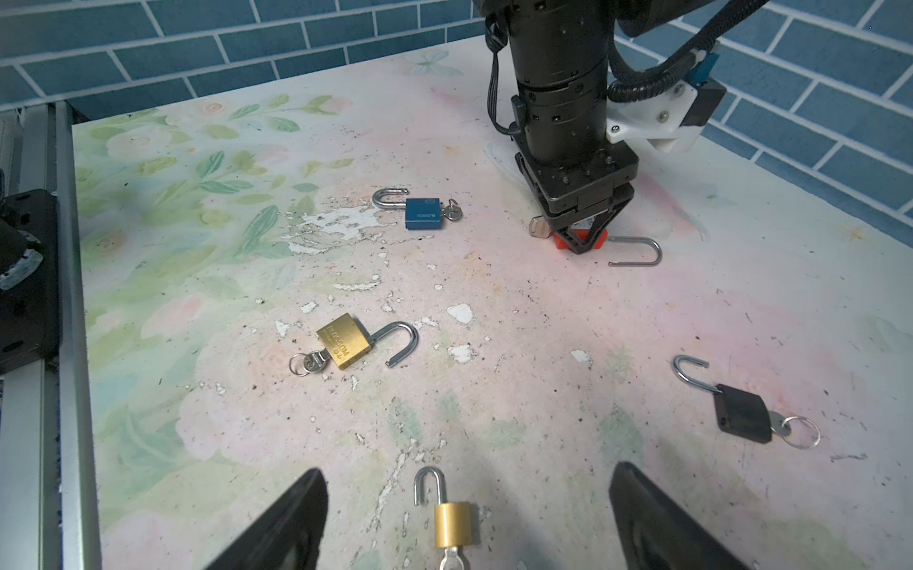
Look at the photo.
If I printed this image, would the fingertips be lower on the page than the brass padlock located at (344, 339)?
yes

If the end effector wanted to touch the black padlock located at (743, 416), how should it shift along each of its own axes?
right by 19.5 cm, then down by 8.0 cm, then forward by 10.0 cm

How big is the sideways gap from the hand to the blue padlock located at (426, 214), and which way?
left by 3.4 cm

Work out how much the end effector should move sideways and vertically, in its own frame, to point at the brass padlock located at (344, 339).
left by 8.8 cm, then down by 4.7 cm

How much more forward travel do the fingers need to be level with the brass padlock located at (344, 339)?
14.1 cm

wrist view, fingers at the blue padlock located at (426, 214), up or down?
up

